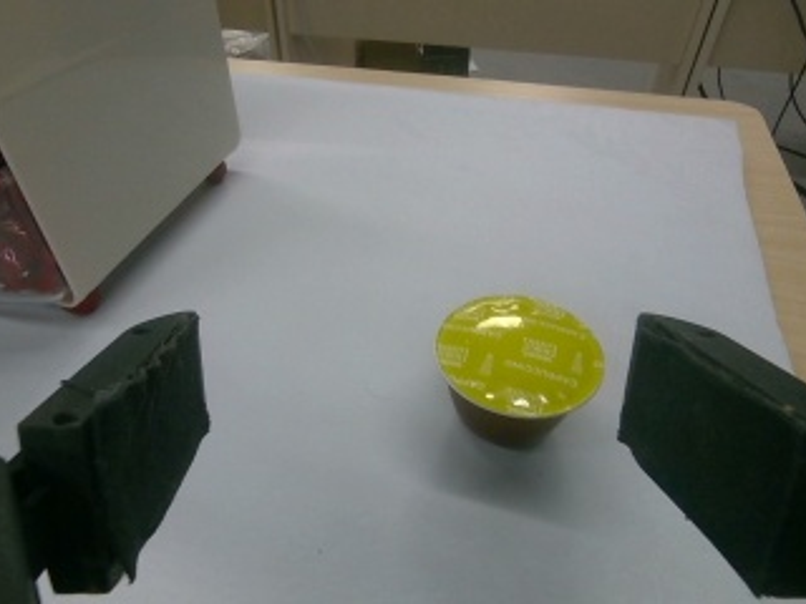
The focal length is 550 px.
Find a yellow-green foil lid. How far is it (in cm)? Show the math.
Location: (520, 368)
Opposite edges: (439, 357), (603, 357)
Span in pixels = 603 - 439 = 164 px
Actual span: about 5.1 cm
Distance = focal length * actual span / span in pixels = 550 * 5.1 / 164 = 17.1 cm
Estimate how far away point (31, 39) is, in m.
0.184
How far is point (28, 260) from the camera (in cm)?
21.2
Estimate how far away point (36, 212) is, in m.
0.199
